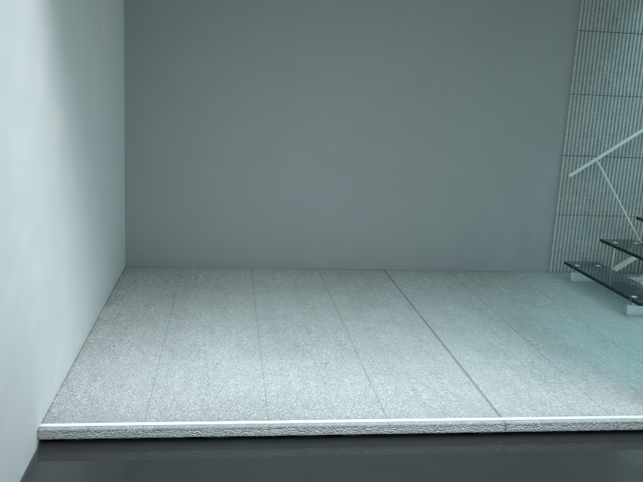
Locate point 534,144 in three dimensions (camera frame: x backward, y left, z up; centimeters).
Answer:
(-441, -141, 64)

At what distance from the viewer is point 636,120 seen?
14.6 ft

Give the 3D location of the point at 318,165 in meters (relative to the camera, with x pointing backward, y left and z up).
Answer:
(-4.24, 0.02, 0.48)

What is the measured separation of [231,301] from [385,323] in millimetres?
864

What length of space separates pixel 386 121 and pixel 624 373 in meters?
2.03

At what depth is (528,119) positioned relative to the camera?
172 inches

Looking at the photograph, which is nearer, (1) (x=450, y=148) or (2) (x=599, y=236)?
(1) (x=450, y=148)

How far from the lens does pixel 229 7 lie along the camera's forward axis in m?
3.93

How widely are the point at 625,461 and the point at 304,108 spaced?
263 centimetres

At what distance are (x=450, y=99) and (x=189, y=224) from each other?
6.10 ft

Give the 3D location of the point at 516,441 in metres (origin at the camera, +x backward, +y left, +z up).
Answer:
(-2.55, -0.73, -0.75)

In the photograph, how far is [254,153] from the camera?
13.7 feet

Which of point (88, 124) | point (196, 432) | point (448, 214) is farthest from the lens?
point (448, 214)

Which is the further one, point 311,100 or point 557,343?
point 311,100

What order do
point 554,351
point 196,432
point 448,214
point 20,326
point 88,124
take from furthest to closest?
point 448,214 > point 554,351 > point 88,124 > point 196,432 > point 20,326

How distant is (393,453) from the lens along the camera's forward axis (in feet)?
7.91

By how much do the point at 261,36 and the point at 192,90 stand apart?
544 millimetres

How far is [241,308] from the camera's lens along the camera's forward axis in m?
3.59

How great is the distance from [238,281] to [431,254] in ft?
4.38

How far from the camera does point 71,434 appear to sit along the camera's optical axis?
232 cm

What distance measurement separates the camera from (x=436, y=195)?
4402 millimetres

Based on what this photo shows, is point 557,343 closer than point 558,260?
Yes

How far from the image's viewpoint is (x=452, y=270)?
179 inches
